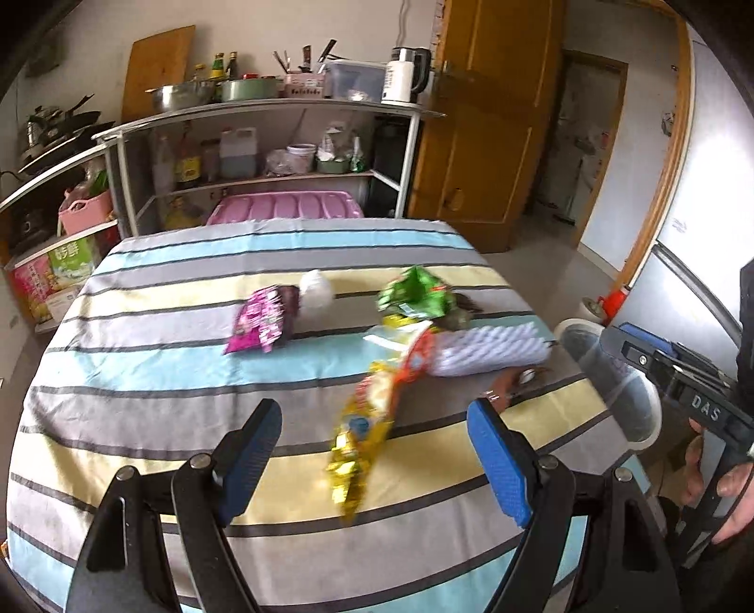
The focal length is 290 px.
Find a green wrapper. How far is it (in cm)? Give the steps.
Location: (417, 294)
Edges: (387, 285), (455, 301)
Span in pixels = sqrt((455 - 387)^2 + (301 - 285)^2) = 70 px
Actual span: about 5.6 cm
Depth = focal length * actual span / span in pixels = 290 * 5.6 / 70 = 23.2 cm
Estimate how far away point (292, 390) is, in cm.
20.4
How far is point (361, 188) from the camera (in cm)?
131.1
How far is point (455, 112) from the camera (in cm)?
95.6
